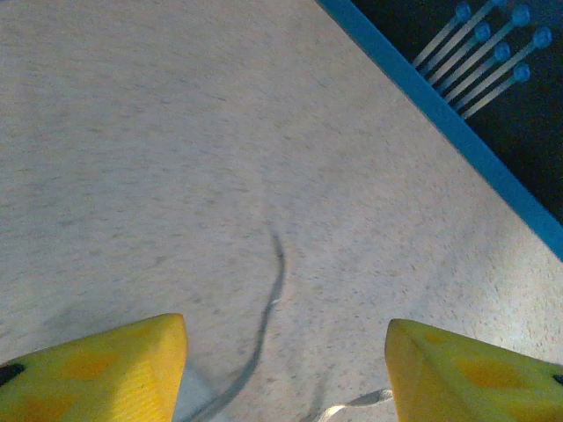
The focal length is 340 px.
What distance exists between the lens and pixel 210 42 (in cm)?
38.5

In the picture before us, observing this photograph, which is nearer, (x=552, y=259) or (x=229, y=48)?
(x=229, y=48)

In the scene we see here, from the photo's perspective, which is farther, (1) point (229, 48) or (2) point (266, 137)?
(1) point (229, 48)

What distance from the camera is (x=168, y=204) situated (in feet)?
0.96

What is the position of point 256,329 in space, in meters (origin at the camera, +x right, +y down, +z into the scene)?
(-0.020, 0.097, 0.280)

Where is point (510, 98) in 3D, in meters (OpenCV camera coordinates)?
(0.314, -0.153, 0.464)

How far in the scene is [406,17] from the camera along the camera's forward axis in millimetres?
498

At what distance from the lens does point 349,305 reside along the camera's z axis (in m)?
0.32

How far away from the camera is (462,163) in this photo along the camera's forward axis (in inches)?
18.40

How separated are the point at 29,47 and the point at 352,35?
41.7 centimetres

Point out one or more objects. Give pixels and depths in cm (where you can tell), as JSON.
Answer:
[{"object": "lace strand", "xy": [274, 290]}, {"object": "blue rail", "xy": [458, 131], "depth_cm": 51.2}]

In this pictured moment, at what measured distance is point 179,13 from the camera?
38.5 cm

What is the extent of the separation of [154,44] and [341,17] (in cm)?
31.2

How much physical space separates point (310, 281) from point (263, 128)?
0.546ft

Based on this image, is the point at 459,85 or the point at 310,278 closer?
the point at 310,278

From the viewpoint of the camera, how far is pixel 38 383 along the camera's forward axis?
6.0 centimetres

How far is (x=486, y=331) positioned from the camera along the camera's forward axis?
1.199ft

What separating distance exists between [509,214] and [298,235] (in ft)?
1.06
